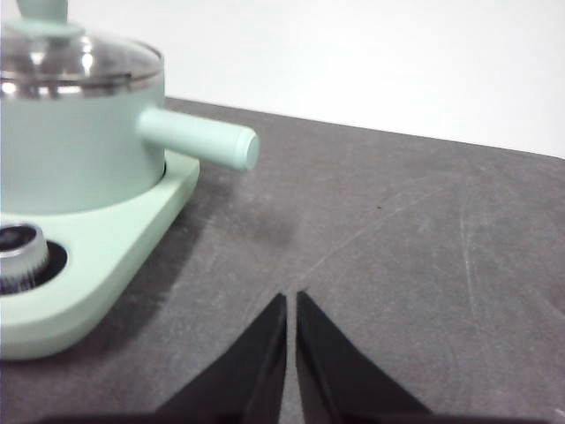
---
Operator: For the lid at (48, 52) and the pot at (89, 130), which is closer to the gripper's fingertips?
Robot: the pot
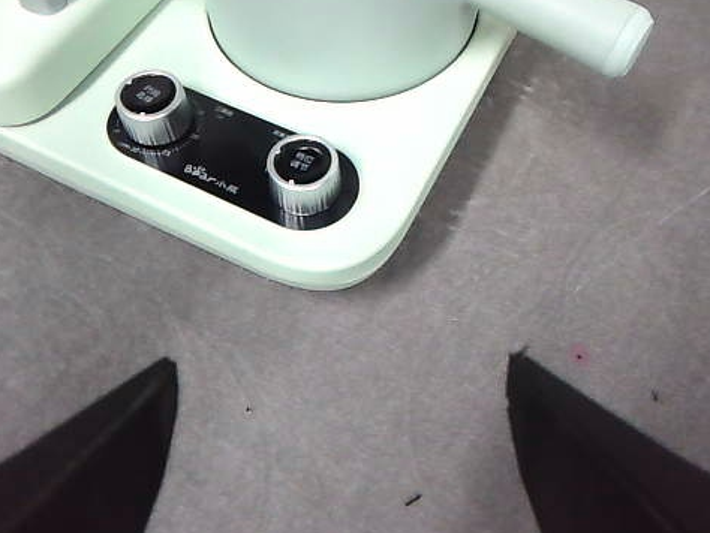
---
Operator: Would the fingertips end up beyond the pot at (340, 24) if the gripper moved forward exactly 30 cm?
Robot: yes
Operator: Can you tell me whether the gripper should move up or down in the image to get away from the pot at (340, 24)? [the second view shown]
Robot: down
